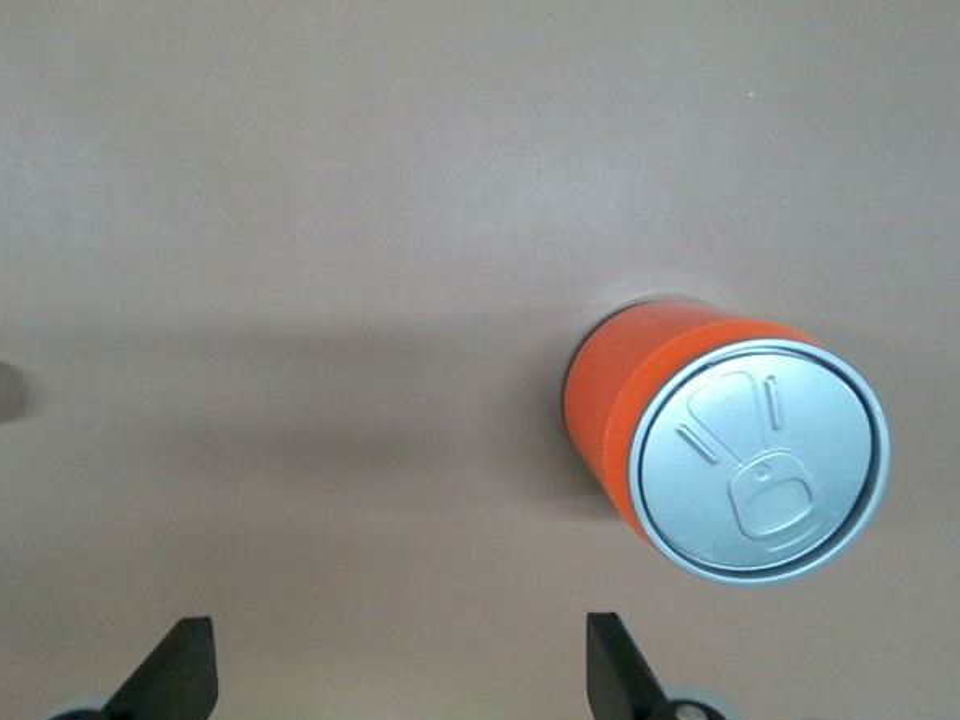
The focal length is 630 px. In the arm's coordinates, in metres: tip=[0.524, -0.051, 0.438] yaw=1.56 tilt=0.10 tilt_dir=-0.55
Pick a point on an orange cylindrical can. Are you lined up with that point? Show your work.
Orange cylindrical can: pixel (693, 399)
Going straight down, the gripper lands at: (451, 362)
Gap right in the image: about 0.155 m
Gap up in the image: about 0.008 m, after correcting for the viewing angle (in raw pixels, the point is below the landing spot)
Image right, in the arm's axes = (cos(yaw), sin(yaw)) = (cos(1.56), sin(1.56)) = (0.011, 1.000)
Image up, in the arm's axes = (-sin(yaw), cos(yaw)) = (-1.000, 0.011)
Move = gap right * image right + gap up * image up = 0.155 * (0.011, 1.000) + 0.008 * (-1.000, 0.011) = (-0.006, 0.155) m
Target = tip + move = (0.524, -0.051) + (-0.006, 0.155) = (0.518, 0.104) m
Length of the move = sqrt((-0.006)^2 + 0.155^2) = 0.155 m
Lined up (within 0.02 m)? 0.155 >= 0.02, so no
